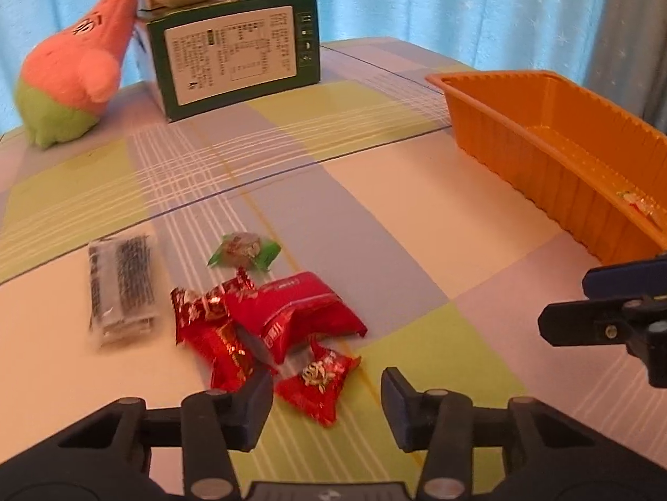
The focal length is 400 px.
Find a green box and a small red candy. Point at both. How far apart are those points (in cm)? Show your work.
Green box: pixel (227, 51), depth ≈ 38.5 cm
Small red candy: pixel (313, 392), depth ≈ 17.5 cm
Offset across the image ≈ 32.4 cm
Depth offset = 38.5 - 17.5 = 21.0 cm
Straight-line distance = √(offset across the image² + depth offset²) = √(32.4² + 21.0²) = 38.6 cm
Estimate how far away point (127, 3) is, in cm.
37.6
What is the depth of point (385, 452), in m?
0.167
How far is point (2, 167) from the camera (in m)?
0.373
